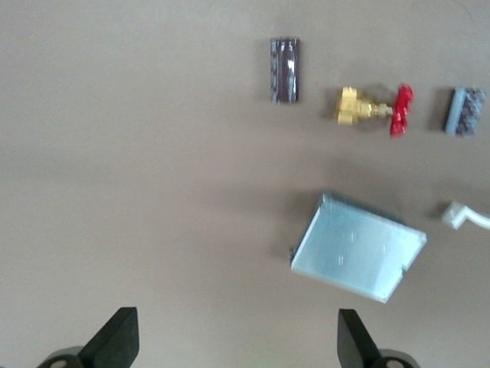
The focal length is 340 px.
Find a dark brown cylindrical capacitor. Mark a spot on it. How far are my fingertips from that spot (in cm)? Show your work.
Where the fingertips would meet: at (237, 327), depth ≈ 16.4 cm
Dark brown cylindrical capacitor: at (284, 48), depth ≈ 33.2 cm
Forward = object depth − fingertip depth = 33.2 − 16.4 = 16.8 cm
Right of the fingertips ≈ 3.6 cm
Down from the fingertips ≈ -21.0 cm
Distance = √(forward² + right² + down²) = √(16.8² + 3.6² + (-21.0)²) = 27.1 cm
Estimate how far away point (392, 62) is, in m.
0.353
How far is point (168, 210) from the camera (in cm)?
42.5
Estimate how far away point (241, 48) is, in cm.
35.2
